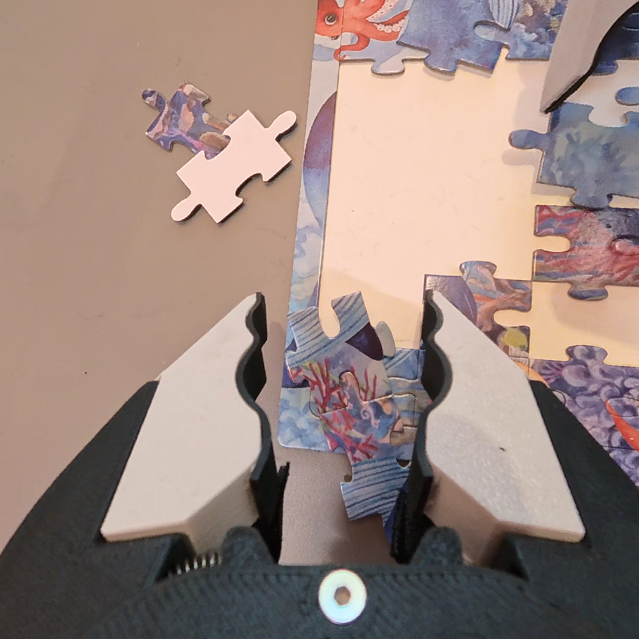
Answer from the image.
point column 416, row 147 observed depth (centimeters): 17.7
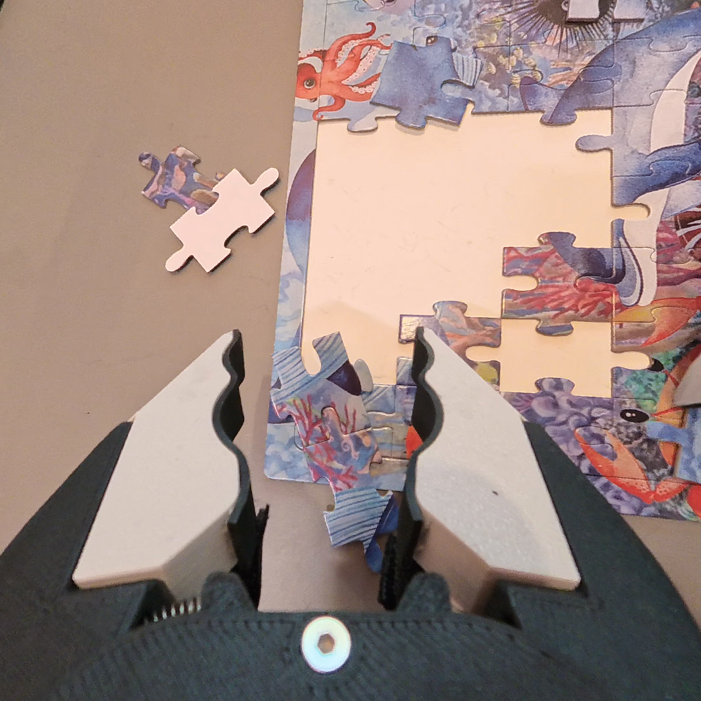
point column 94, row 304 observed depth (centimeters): 20.6
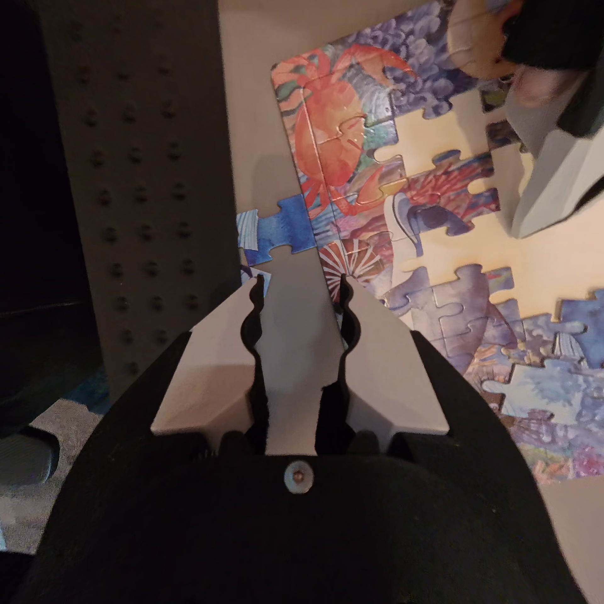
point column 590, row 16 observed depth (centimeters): 8.2
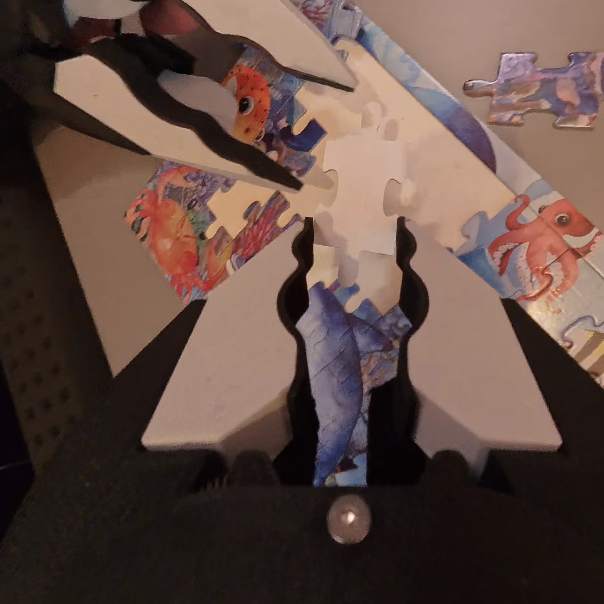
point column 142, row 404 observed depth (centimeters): 7.5
